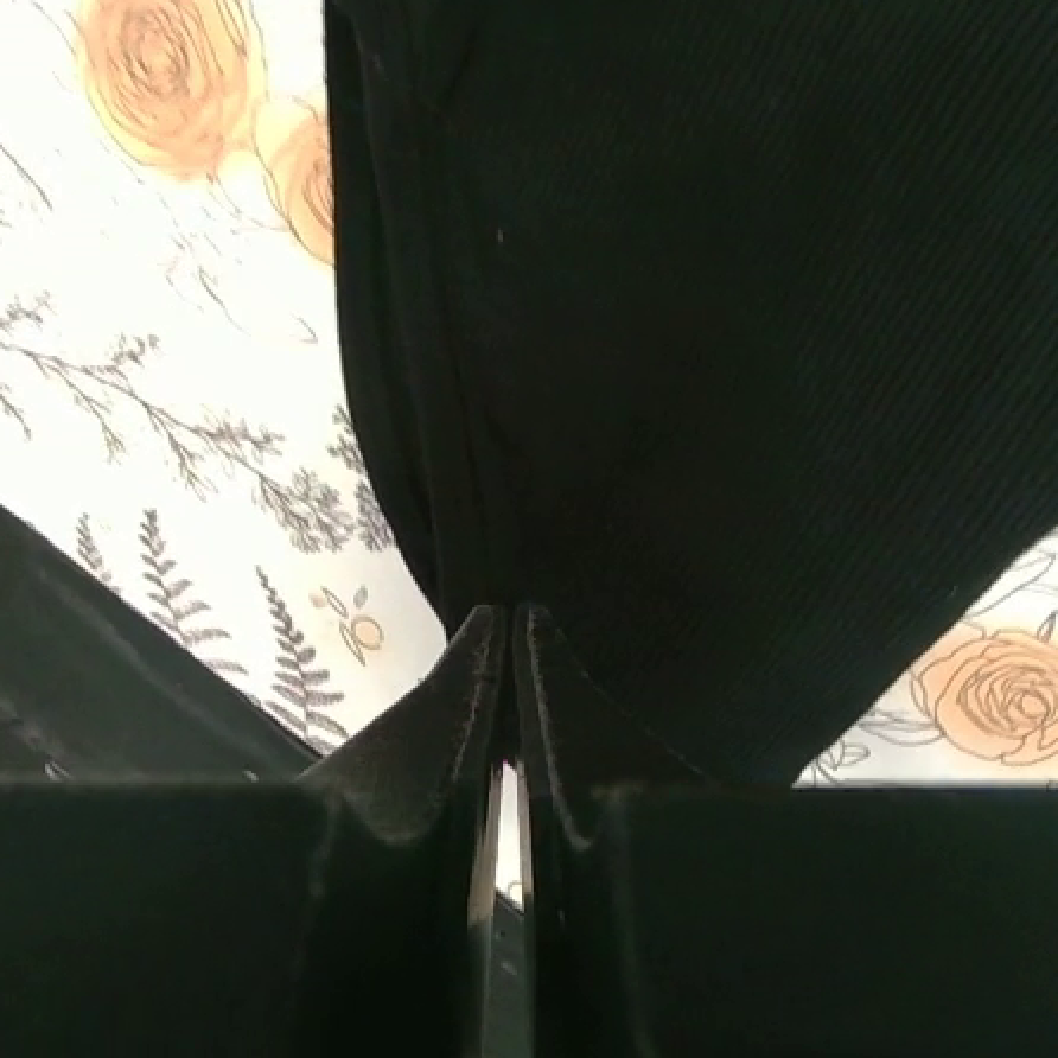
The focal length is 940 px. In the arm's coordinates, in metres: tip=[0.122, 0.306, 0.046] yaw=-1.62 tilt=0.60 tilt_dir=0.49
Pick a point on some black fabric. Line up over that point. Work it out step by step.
Black fabric: at (784, 262)
Spot straight below the gripper: (555, 567)
Offset right in the image ≈ 0.035 m
Offset up in the image ≈ 0.056 m
Image right, in the arm's axes = (cos(yaw), sin(yaw)) = (cos(-1.62), sin(-1.62)) = (-0.049, -0.999)
Image up, in the arm's axes = (-sin(yaw), cos(yaw)) = (0.999, -0.049)
Move = offset right × image right + offset up × image up = 0.035 × (-0.049, -0.999) + 0.056 × (0.999, -0.049) = (0.054, -0.038) m
New position = tip + move = (0.122, 0.306) + (0.054, -0.038) = (0.176, 0.268) m
Distance to move = √(0.054² + (-0.038)²) = 0.066 m
Already lined up (within 0.02 m)? 0.066 ≥ 0.02, so no
